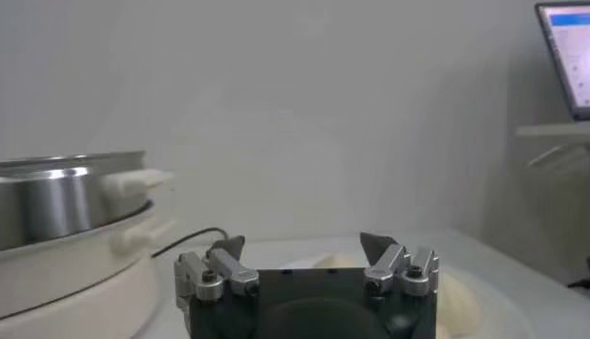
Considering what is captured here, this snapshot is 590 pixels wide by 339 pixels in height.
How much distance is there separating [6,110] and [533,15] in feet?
3.659

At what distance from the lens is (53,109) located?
0.623m

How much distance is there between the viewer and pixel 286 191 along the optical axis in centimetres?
67.1

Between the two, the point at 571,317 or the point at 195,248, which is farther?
the point at 195,248

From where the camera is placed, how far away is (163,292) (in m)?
0.486

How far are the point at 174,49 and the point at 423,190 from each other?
1.982 feet

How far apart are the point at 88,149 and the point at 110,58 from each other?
0.185 m

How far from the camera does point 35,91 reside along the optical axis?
61.7 centimetres

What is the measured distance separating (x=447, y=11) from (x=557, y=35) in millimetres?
212

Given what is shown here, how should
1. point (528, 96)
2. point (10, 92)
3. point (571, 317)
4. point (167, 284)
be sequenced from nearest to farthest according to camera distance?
point (571, 317), point (167, 284), point (10, 92), point (528, 96)

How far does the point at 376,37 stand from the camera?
64.8 cm

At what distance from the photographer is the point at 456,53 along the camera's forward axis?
26.48 inches

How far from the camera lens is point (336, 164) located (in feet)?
2.215

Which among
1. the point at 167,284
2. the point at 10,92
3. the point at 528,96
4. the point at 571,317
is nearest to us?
the point at 571,317

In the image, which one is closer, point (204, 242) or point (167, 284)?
point (167, 284)

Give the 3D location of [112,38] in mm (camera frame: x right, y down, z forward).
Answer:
(-355, -254, 609)

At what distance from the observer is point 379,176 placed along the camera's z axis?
68.9 centimetres

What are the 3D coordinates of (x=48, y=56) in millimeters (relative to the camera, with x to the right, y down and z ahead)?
(-480, -219, 609)

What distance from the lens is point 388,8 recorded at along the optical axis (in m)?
0.643

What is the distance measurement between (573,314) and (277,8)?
0.666 m

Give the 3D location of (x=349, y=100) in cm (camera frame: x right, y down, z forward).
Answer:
(11.5, -14.3, 66.0)

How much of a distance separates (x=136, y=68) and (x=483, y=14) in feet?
2.385

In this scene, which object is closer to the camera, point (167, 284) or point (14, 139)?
point (167, 284)
